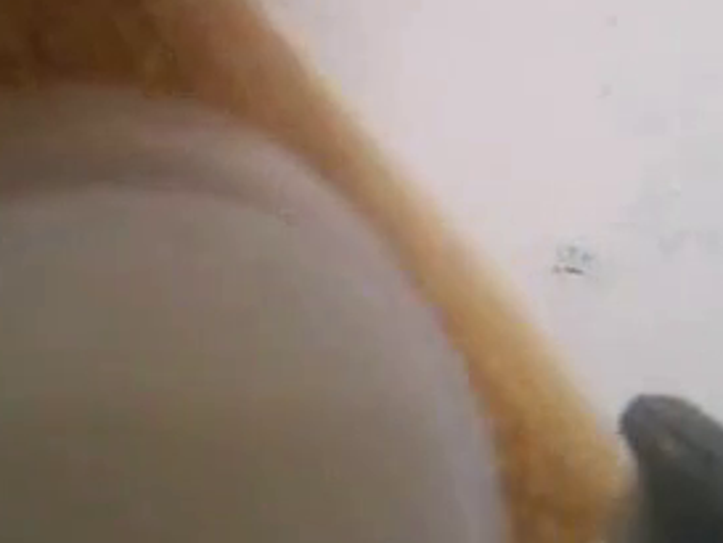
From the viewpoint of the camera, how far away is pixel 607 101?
0.238 metres

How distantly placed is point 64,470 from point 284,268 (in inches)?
0.53

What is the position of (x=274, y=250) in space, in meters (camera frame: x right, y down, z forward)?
(-0.004, -0.001, 0.060)

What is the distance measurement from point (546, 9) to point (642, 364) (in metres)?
0.068

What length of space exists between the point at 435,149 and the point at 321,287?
17.2cm

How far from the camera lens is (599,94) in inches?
9.35

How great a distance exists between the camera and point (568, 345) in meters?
0.246

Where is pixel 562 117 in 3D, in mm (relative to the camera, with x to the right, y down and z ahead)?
(35, -27, 236)

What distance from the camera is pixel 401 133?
0.229 meters

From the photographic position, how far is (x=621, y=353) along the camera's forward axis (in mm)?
249

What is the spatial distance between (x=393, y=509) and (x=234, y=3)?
1.50 inches

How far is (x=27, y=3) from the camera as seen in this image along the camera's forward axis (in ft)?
0.266

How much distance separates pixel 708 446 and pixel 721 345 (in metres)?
0.151

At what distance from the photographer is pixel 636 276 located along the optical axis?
0.247m

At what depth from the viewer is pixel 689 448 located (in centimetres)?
10.8

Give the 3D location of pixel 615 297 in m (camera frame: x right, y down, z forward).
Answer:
(0.046, 0.004, 0.246)

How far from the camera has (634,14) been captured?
0.236 metres

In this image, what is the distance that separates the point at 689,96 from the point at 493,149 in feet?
0.124
